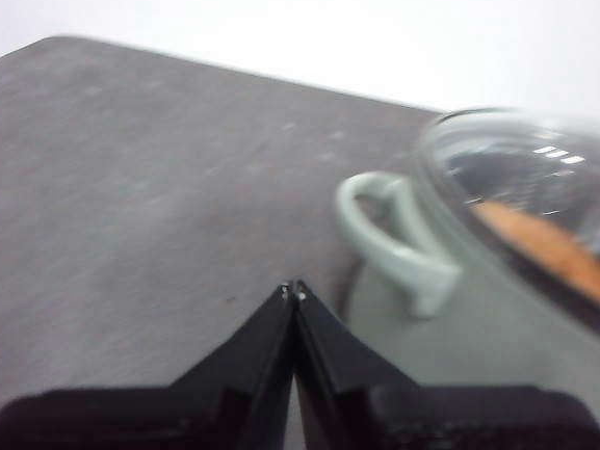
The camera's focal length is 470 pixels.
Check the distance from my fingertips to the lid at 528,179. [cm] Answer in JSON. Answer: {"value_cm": 23.4}
